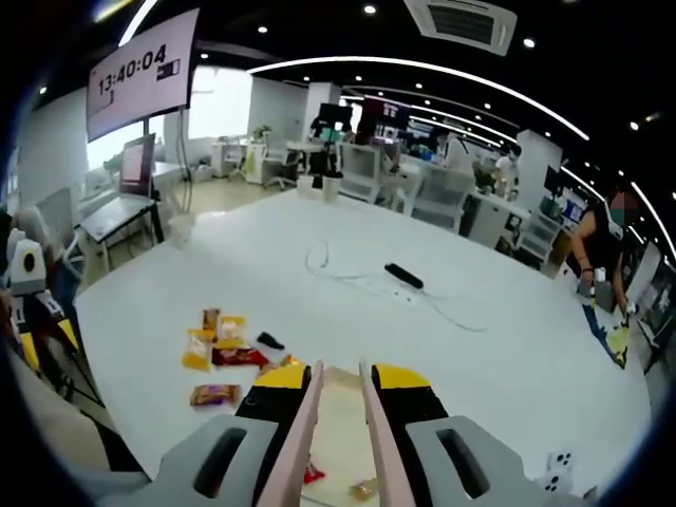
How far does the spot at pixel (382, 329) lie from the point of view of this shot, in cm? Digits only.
42.4

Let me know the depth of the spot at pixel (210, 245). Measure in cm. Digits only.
57.9

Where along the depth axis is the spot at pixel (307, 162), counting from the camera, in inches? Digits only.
145.1

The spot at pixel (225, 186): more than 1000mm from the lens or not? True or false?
true

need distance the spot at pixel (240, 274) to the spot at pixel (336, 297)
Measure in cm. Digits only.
23.7

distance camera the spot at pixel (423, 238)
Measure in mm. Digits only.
828

